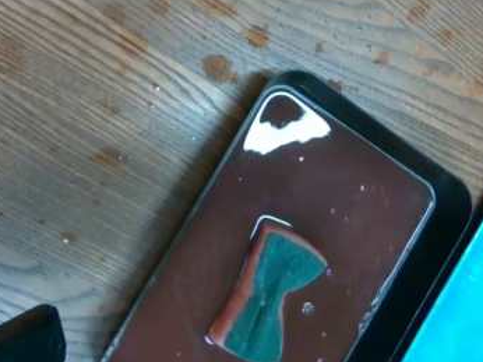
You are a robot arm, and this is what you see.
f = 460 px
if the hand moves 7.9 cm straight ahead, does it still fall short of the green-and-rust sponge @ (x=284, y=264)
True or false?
True

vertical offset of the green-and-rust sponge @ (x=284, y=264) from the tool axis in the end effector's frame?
Down: 12.9 cm

